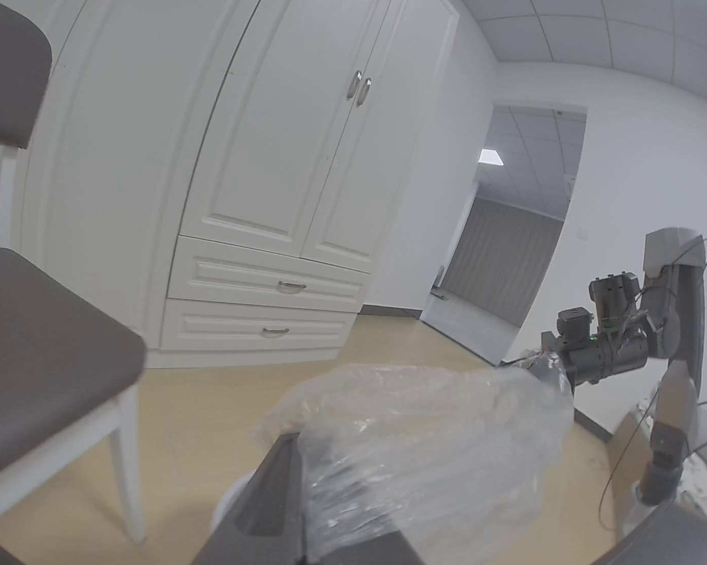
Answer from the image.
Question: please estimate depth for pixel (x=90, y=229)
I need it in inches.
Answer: 16.7 in.

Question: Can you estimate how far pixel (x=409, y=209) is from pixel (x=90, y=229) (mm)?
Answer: 1960 mm.

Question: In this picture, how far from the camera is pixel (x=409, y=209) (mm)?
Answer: 2029 mm.

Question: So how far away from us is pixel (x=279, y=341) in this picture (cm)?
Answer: 95.7 cm.

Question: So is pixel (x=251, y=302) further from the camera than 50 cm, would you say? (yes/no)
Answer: Yes.

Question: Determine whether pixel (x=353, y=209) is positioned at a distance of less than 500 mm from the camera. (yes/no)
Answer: No.

